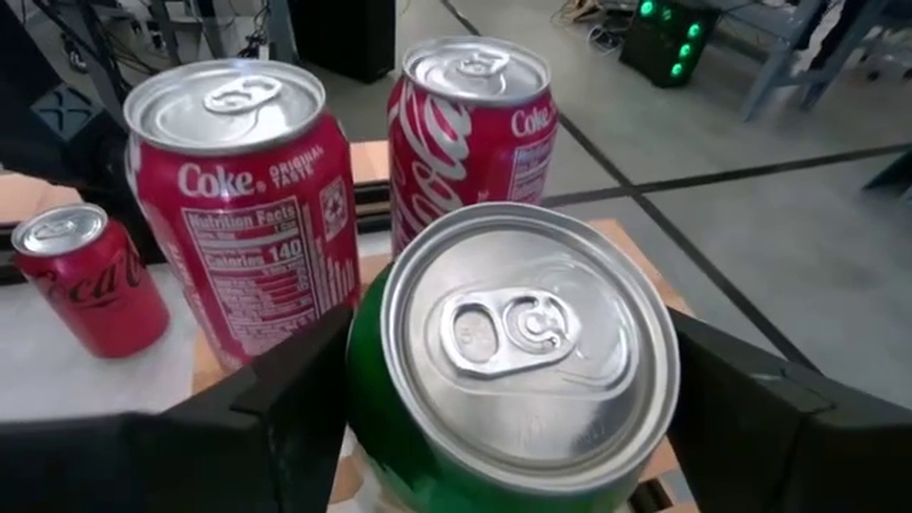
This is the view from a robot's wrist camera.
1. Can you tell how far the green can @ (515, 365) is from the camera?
8.0 centimetres, roughly.
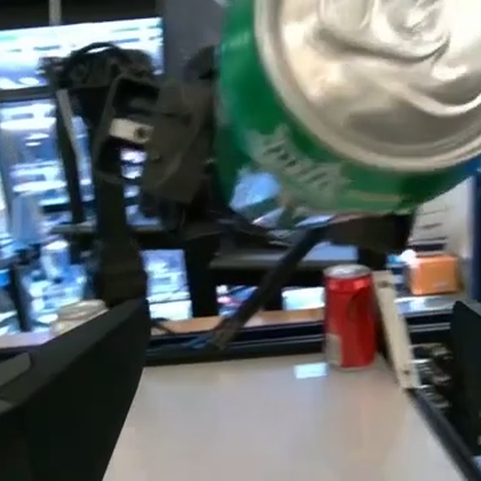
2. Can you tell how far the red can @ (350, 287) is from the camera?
54.4 centimetres, roughly.
